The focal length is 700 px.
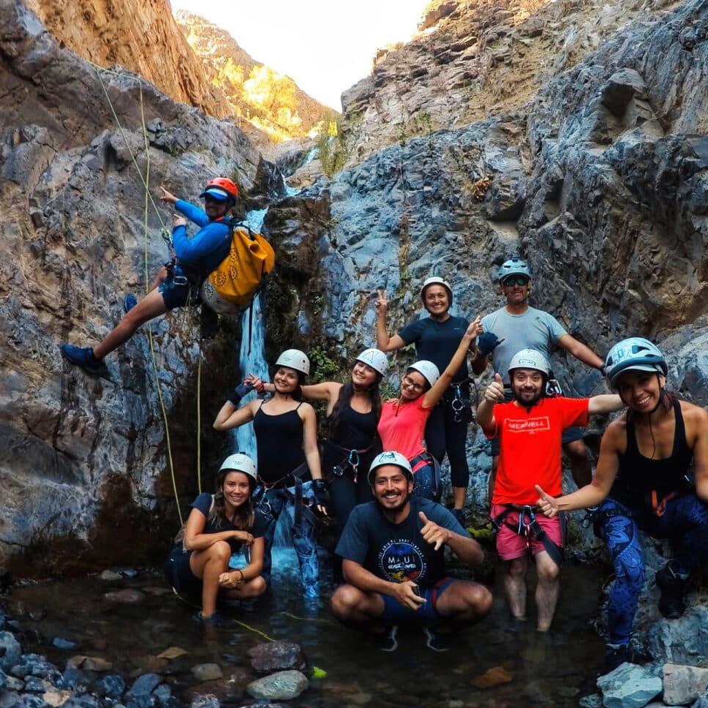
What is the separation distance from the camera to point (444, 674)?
5.11 meters

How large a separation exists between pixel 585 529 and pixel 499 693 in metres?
3.25

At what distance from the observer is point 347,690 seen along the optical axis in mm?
4879

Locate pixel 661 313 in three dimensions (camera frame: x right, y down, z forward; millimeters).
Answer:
(3237, -428, 7289)

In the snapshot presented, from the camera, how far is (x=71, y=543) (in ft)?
22.8

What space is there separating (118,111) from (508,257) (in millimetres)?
6071

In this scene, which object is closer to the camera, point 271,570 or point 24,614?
point 24,614

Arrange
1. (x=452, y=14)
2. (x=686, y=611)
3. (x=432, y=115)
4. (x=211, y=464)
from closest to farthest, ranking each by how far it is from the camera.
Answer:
1. (x=686, y=611)
2. (x=211, y=464)
3. (x=432, y=115)
4. (x=452, y=14)

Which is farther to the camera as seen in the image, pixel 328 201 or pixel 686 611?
pixel 328 201

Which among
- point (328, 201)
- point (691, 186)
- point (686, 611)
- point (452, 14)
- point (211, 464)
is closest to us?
point (686, 611)

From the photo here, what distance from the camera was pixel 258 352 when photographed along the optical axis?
10.1 meters

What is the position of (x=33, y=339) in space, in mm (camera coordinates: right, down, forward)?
(-3365, -160, 7541)

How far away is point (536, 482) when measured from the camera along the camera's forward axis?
579cm

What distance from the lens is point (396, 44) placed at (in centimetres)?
1973

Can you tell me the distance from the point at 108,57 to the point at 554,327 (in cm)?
1124

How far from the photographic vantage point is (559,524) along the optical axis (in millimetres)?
5882

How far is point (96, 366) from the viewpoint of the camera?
7.82m

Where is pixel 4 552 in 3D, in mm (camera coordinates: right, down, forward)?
(-3125, 1778, 6466)

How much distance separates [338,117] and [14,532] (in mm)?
13944

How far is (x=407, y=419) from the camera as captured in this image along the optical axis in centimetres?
671

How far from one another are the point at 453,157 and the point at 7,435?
8281mm

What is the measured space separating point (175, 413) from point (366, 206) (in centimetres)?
542

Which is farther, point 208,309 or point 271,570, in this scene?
point 208,309
